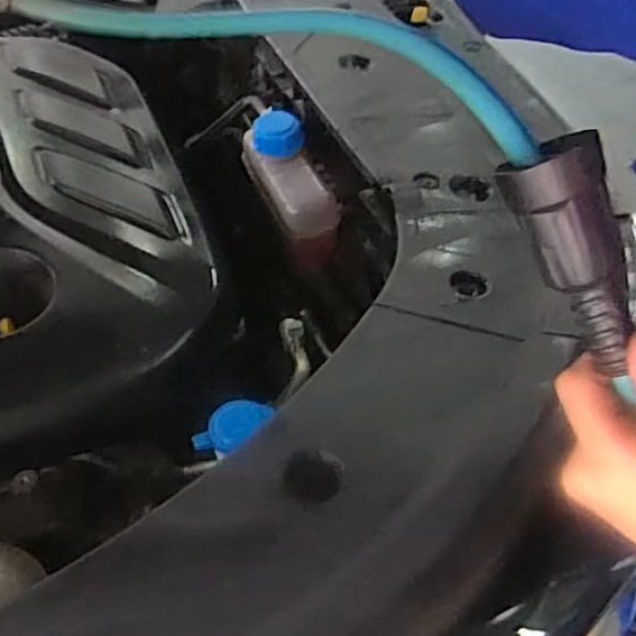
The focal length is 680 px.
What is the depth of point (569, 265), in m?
0.268
